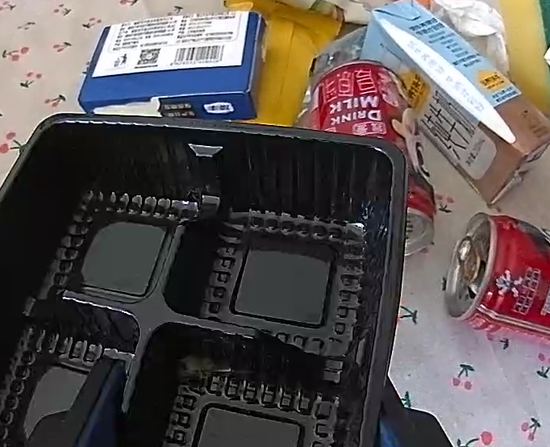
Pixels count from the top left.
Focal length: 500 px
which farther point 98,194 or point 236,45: point 236,45
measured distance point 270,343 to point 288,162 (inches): 2
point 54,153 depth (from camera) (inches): 6
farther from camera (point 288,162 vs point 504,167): point 504,167
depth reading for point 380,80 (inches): 9
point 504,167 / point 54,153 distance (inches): 8
